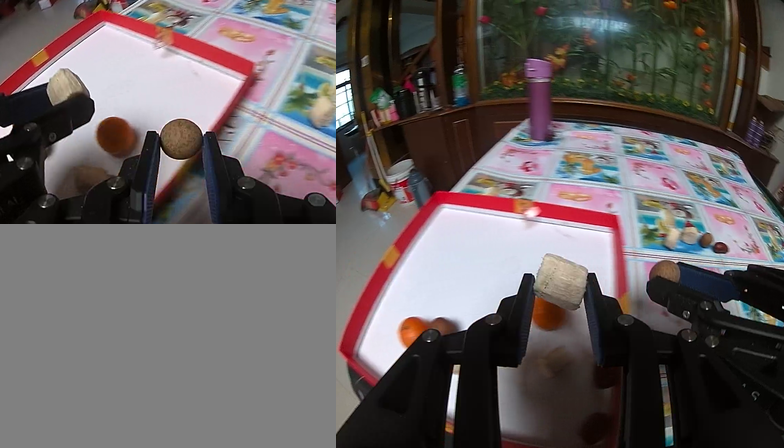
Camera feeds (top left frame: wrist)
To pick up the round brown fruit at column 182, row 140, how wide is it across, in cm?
2 centimeters
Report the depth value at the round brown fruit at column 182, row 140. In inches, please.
4 inches
